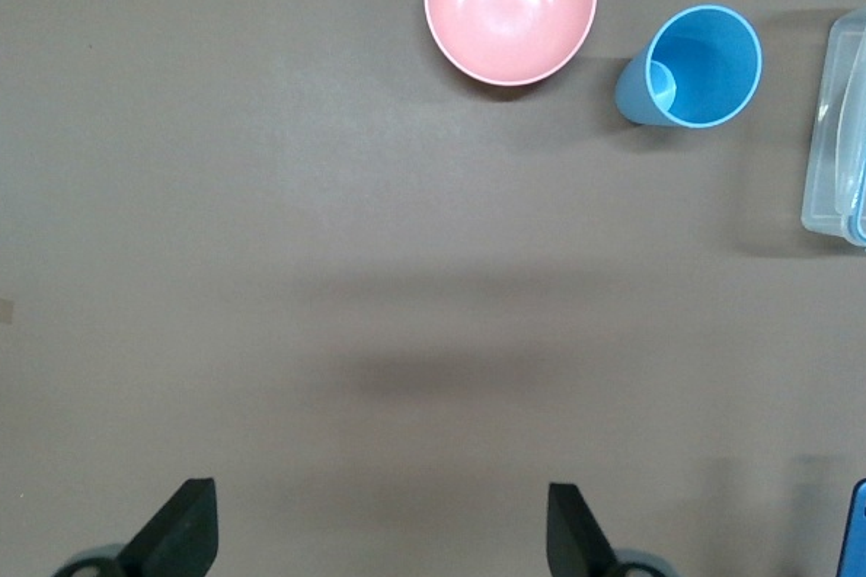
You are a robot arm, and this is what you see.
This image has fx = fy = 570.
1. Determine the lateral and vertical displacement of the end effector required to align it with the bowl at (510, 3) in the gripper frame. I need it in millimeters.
86 mm to the right / 264 mm up
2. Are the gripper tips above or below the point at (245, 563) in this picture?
above
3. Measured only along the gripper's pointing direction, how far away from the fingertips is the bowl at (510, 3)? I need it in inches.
approximately 13.4 in
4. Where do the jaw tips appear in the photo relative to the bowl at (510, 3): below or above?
below
